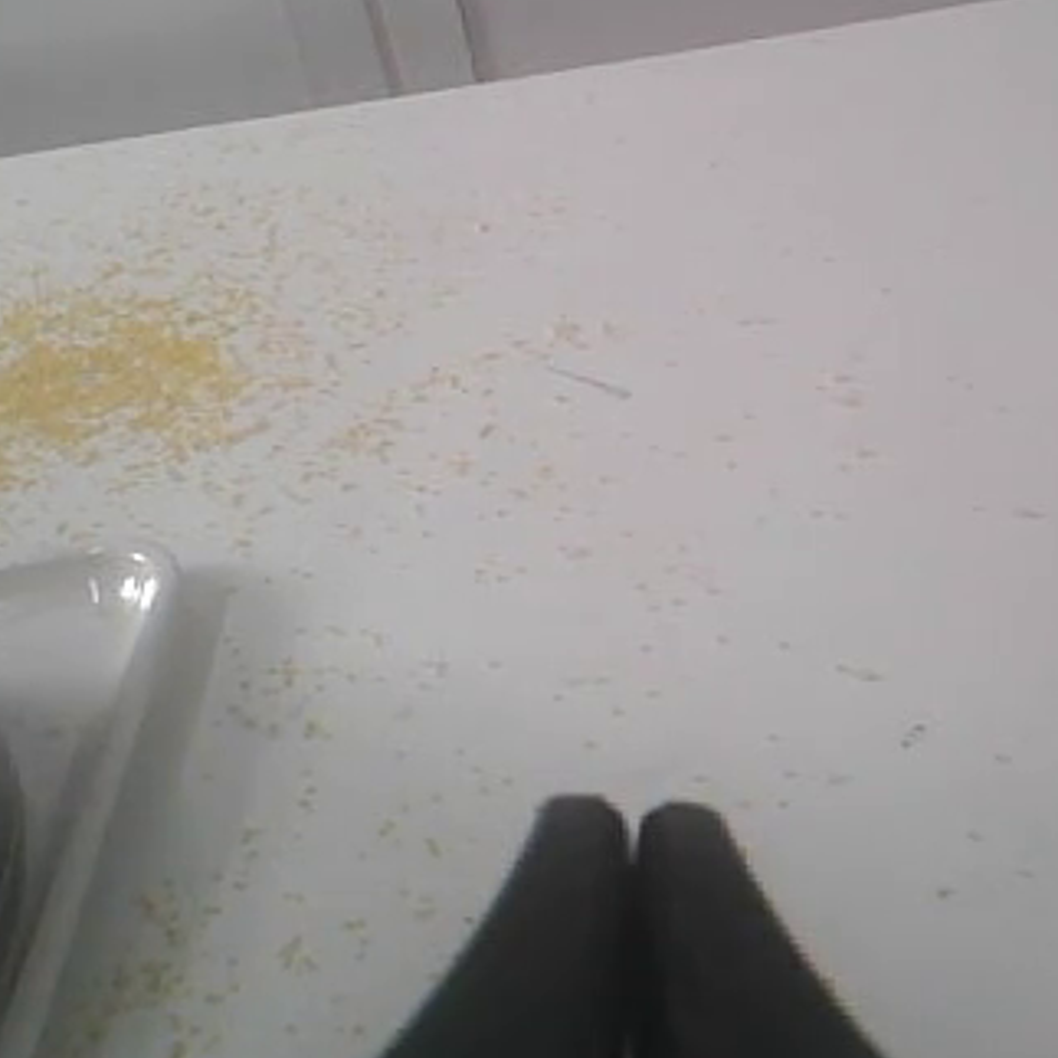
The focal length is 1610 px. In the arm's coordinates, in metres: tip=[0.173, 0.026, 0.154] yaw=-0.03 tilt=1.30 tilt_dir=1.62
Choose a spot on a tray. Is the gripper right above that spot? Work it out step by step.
Tray: at (109, 643)
Going straight down, the gripper lands: below the image
Gap right in the image ≈ -0.176 m
Gap up in the image ≈ 0.243 m
Image right, in the arm's axes = (cos(yaw), sin(yaw)) = (cos(-0.03), sin(-0.03)) = (1.000, -0.030)
Image up, in the arm's axes = (-sin(yaw), cos(yaw)) = (0.030, 1.000)
Move = gap right × image right + gap up × image up = -0.176 × (1.000, -0.030) + 0.243 × (0.030, 1.000) = (-0.169, 0.248) m
Goal = tip + move = (0.173, 0.026) + (-0.169, 0.248) = (0.004, 0.274) m
Distance to move = √((-0.169)² + 0.248²) = 0.300 m
Lined up (within 0.02 m)? 0.300 ≥ 0.02, so no
